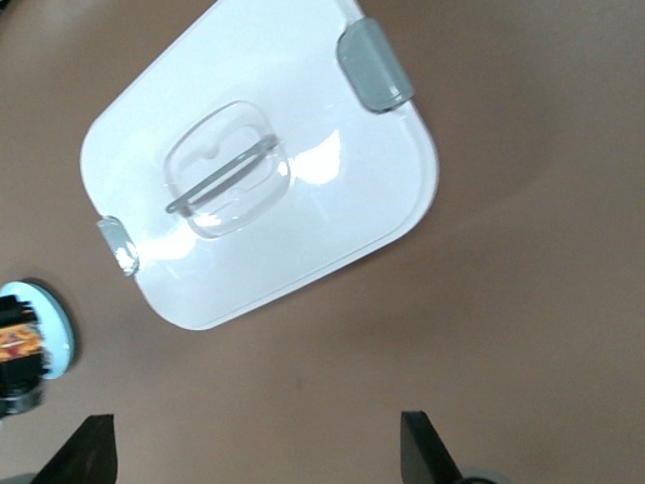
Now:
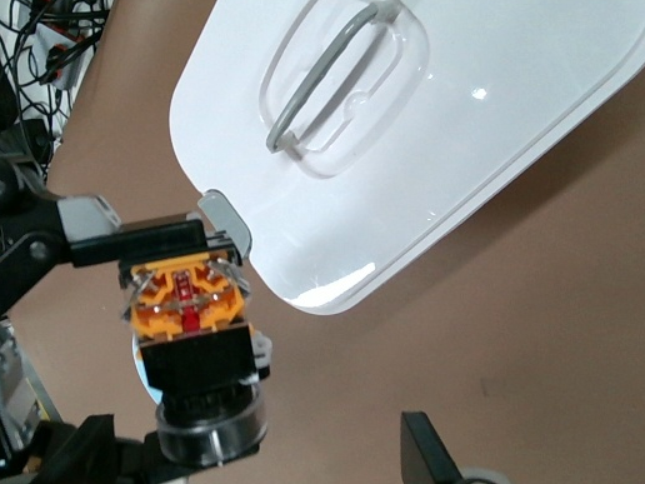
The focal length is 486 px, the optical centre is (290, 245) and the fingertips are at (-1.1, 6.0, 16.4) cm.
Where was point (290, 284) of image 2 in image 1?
[166, 304]
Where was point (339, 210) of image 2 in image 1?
[213, 262]
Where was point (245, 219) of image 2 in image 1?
[137, 246]
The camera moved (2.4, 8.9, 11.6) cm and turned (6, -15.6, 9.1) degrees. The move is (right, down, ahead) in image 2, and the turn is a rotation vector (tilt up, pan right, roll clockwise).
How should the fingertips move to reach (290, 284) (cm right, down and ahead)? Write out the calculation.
Same point in image 1: (166, 304)
Lens distortion: small
With the camera's turn undone = (166, 304) rotated by (-6, 15.6, -9.1) degrees = (314, 363)
Disparity in y = 363 − 284 = 79 px
Pixels from centre = 363 − 245 = 118 px
Depth = (focal length × move down − pixels from centre × move ahead) ÷ disparity = (486 × 8.9 − 118 × 11.6) ÷ 79 = (4325.4 − 1368.8) ÷ 79 = 2956.6 ÷ 79 = 37.4 cm
Right of the camera = (x − centre x) × depth ÷ focal length = (290 − 290) × 37.4 ÷ 486 = 0.0 cm
Down from the camera = (y − centre y) × depth ÷ focal length = (284 − 245) × 37.4 ÷ 486 = 3.0 cm
From the fingertips = (right, down, depth) − fingertips = (0.0, 3.0, 37.4) − (-1.1, 6.0, 16.4) = (1.1, -3.0, 21.0) cm
Between the fingers? no
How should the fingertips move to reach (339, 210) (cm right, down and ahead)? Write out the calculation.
Same point in image 1: (213, 262)
Lens distortion: small
With the camera's turn undone = (213, 262) rotated by (-6, 15.6, -9.1) degrees = (353, 315)
Disparity in y = 315 − 210 = 105 px
Pixels from centre = 315 − 245 = 70 px
Depth = (focal length × move down − pixels from centre × move ahead) ÷ disparity = (486 × 8.9 − 70 × 11.6) ÷ 105 = (4325.4 − 812) ÷ 105 = 3513.4 ÷ 105 = 33.5 cm
Right of the camera = (x − centre x) × depth ÷ focal length = (339 − 290) × 33.5 ÷ 486 = 3.4 cm
Down from the camera = (y − centre y) × depth ÷ focal length = (210 − 245) × 33.5 ÷ 486 = -2.4 cm
From the fingertips = (right, down, depth) − fingertips = (3.4, -2.4, 33.5) − (-1.1, 6.0, 16.4) = (4.5, -8.4, 17.1) cm
Between the fingers? no
